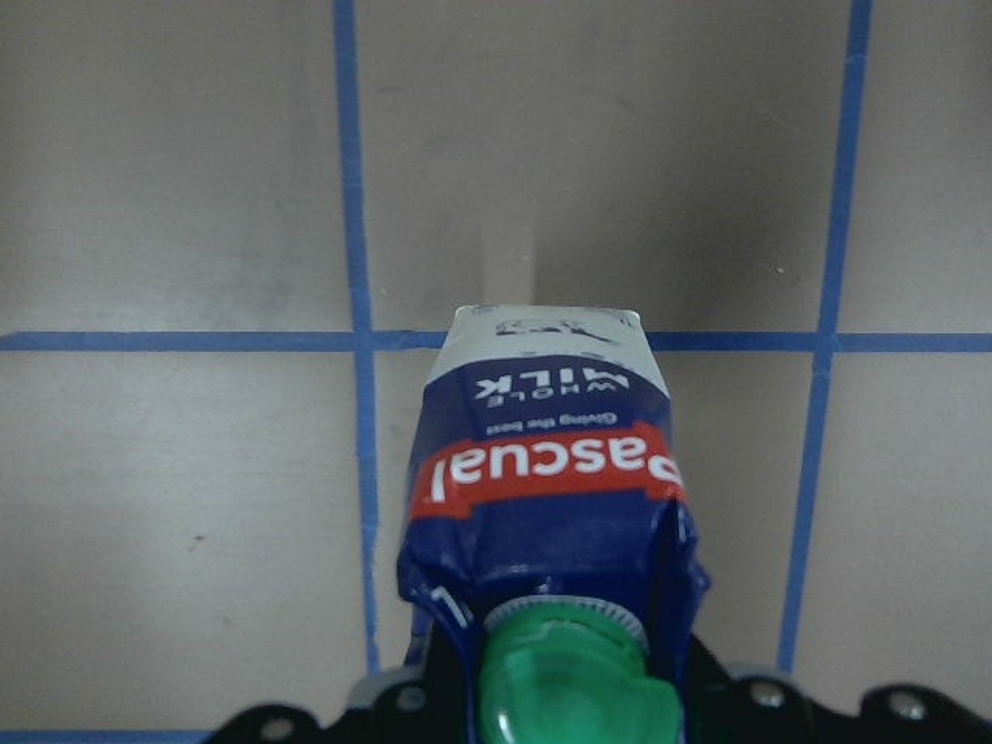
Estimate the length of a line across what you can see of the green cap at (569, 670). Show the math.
True size ≈ 2.8 cm
Edge pixels: (481, 670), (645, 670)
Apparent size = 645 − 481 = 164 px
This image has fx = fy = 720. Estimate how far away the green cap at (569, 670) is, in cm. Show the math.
Depth = focal length × true size / apparent size = 720 × 2.8 / 164 = 12.3 cm
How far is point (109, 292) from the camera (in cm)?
35.6
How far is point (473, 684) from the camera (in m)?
0.119
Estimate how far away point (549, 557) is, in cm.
13.2
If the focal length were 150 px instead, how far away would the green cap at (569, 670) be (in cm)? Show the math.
Depth = focal length × true size / apparent size = 150 × 2.8 / 164 = 2.6 cm
